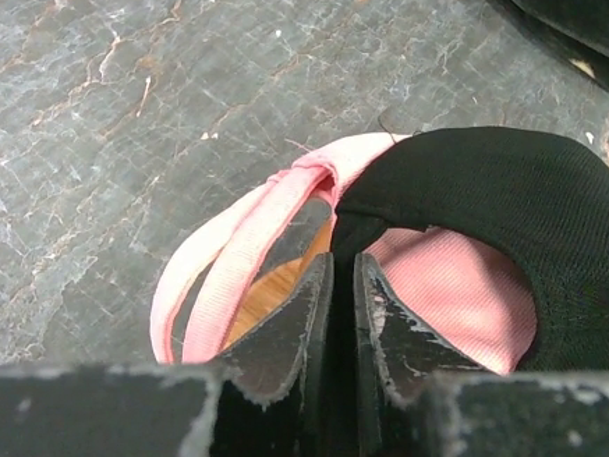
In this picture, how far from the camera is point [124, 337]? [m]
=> 0.36 m
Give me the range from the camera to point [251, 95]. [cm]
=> 42 cm
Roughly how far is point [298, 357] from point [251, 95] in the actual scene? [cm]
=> 36 cm
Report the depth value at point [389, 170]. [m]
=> 0.16 m
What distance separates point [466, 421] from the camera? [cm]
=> 3 cm
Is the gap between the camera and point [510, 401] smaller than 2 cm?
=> no
